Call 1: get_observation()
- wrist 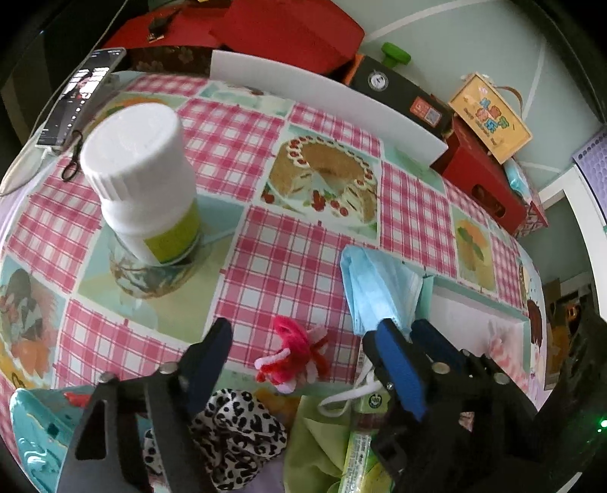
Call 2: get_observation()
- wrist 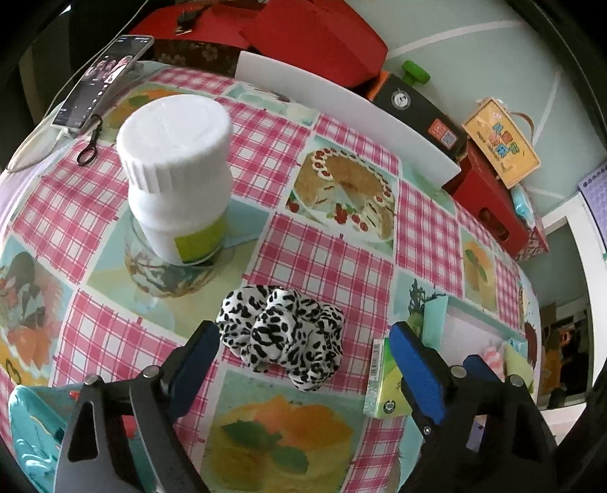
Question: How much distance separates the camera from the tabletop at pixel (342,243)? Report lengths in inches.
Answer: About 7.9in.

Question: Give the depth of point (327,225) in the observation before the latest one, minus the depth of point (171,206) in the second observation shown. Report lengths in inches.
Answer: 4.6in.

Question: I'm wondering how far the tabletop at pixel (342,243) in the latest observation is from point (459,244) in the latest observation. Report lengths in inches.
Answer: About 7.9in.

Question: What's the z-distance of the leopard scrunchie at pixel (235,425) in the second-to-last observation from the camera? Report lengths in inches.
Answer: About 3.9in.

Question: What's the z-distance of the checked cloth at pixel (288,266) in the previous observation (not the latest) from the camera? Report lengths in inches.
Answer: About 7.1in.

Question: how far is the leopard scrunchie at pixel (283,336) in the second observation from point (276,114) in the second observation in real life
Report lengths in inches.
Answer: About 9.5in.

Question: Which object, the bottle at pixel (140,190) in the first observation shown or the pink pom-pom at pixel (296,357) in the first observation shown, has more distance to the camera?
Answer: The pink pom-pom.

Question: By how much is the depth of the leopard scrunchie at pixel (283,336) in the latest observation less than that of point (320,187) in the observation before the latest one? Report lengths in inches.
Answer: 3.7in.

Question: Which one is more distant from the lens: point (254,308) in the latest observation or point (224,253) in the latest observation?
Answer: Point (224,253) in the latest observation.

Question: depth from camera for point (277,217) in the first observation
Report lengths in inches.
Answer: About 7.5in.

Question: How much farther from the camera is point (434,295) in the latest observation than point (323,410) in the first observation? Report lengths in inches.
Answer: 3.3in.

